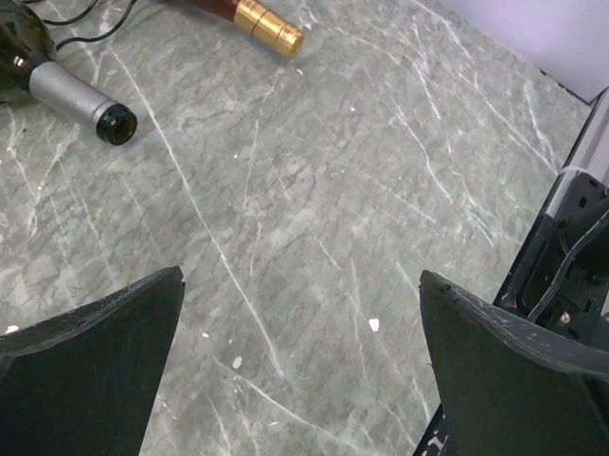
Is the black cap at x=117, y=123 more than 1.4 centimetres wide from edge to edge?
Yes.

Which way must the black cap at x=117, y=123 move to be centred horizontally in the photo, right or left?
Right.

